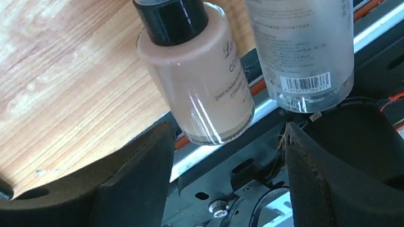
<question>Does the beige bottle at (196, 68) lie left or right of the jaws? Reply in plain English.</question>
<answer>Relative to the gripper, the beige bottle at (196, 68) is on the left.</answer>
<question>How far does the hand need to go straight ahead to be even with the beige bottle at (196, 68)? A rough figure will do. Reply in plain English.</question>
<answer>The axial distance from the jaws to the beige bottle at (196, 68) is 6mm.</answer>
